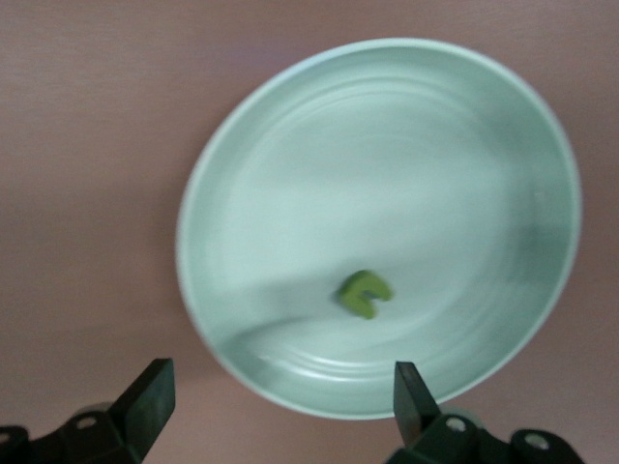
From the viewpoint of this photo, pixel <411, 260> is 0.21 metres away.
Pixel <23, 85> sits 0.17 metres from the camera.
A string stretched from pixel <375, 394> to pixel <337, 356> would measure 0.03 metres.
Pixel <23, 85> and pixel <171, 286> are 0.12 metres apart.
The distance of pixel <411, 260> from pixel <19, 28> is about 0.21 metres.
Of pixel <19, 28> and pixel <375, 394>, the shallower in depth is pixel <19, 28>.
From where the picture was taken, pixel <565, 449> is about 0.09 metres away.
